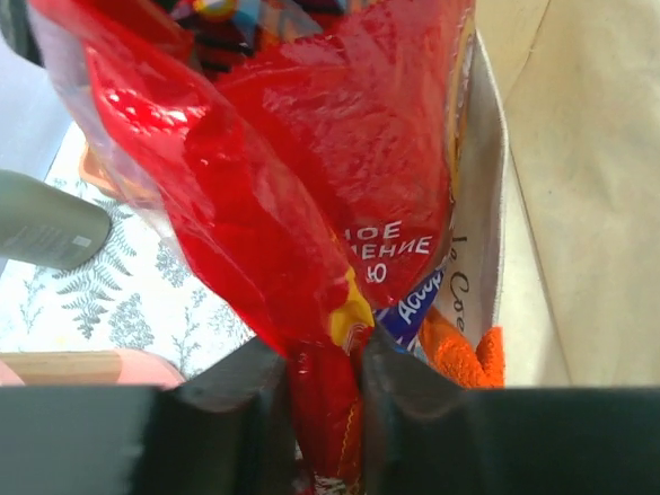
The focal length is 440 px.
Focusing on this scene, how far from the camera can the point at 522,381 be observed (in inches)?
14.25

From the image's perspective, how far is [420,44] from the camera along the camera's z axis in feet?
0.372

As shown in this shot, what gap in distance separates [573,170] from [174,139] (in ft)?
1.160

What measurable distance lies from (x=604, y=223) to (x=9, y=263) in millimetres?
603

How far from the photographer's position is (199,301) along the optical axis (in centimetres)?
44.0

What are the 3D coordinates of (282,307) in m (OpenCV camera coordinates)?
(-0.009, 0.012, 0.088)

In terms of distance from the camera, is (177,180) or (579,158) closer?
(177,180)

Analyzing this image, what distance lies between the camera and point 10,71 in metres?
0.475

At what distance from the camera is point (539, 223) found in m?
0.385

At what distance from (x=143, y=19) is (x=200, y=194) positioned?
26 mm

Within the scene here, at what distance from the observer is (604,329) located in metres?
0.346

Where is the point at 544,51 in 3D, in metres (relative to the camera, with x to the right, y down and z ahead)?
(0.158, -0.145, 0.327)

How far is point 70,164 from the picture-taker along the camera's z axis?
51.6 cm

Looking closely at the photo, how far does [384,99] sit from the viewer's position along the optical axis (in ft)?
0.367

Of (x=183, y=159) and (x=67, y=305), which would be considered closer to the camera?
(x=183, y=159)

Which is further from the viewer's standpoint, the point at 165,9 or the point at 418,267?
the point at 418,267

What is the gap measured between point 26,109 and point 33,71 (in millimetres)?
43

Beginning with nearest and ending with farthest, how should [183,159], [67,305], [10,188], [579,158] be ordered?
[183,159], [579,158], [10,188], [67,305]

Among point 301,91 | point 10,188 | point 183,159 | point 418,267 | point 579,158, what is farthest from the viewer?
point 10,188

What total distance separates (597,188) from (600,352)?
0.130 m

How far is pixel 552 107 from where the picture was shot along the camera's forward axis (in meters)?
0.343

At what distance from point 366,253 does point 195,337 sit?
1.127 ft

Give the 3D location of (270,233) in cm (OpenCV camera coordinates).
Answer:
(-1.1, -0.2, 8.0)
